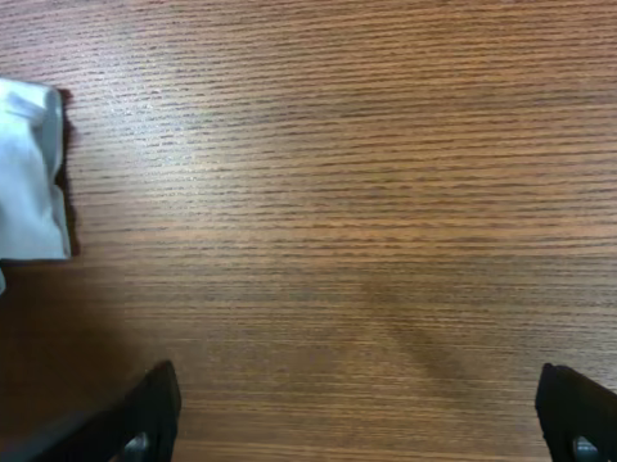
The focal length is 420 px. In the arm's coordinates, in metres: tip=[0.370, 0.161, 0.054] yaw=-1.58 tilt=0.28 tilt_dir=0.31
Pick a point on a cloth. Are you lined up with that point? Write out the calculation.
Cloth: pixel (13, 212)
Spot straight below the gripper: (383, 293)
Gap right in the image ≈ -0.151 m
Gap up in the image ≈ 0.029 m
Image right, in the arm's axes = (cos(yaw), sin(yaw)) = (cos(-1.58), sin(-1.58)) = (-0.009, -1.000)
Image up, in the arm's axes = (-sin(yaw), cos(yaw)) = (1.000, -0.009)
Move = gap right × image right + gap up × image up = -0.151 × (-0.009, -1.000) + 0.029 × (1.000, -0.009) = (0.030, 0.151) m
New position = tip + move = (0.370, 0.161) + (0.030, 0.151) = (0.400, 0.312) m
Length of the move = √(0.030² + 0.151²) = 0.154 m
Lined up (within 0.02 m)? 0.154 ≥ 0.02, so no
